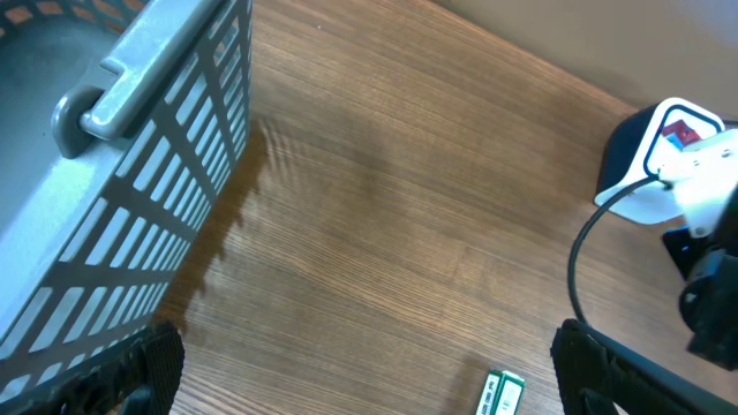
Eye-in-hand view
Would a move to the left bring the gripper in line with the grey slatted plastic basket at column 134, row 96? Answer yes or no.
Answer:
yes
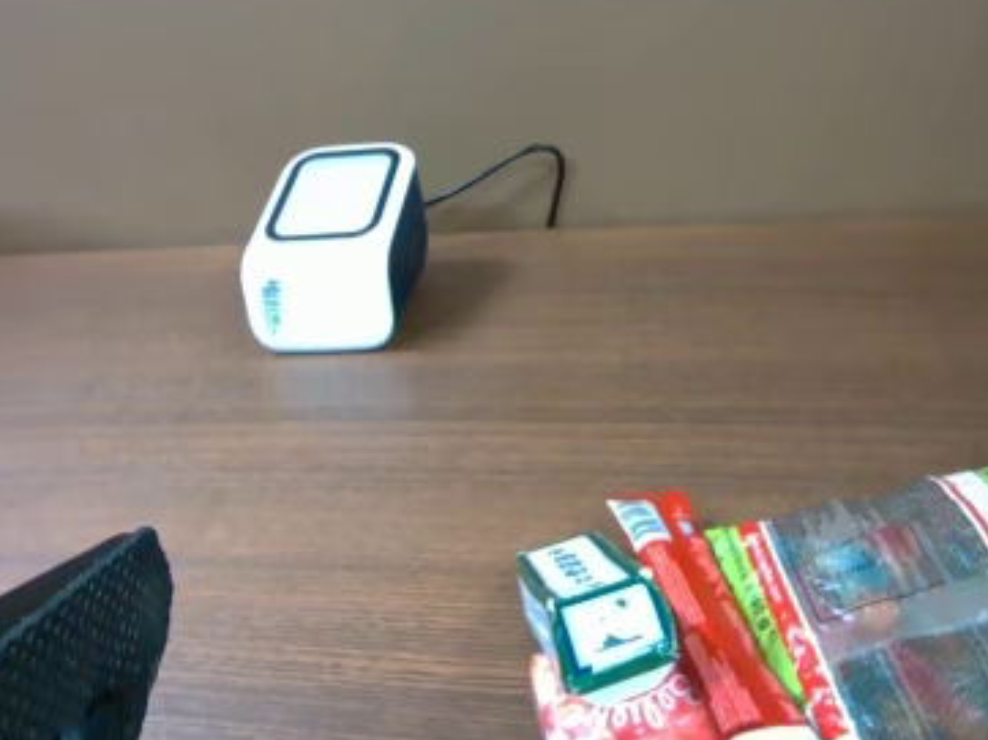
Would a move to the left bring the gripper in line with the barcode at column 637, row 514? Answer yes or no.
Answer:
no
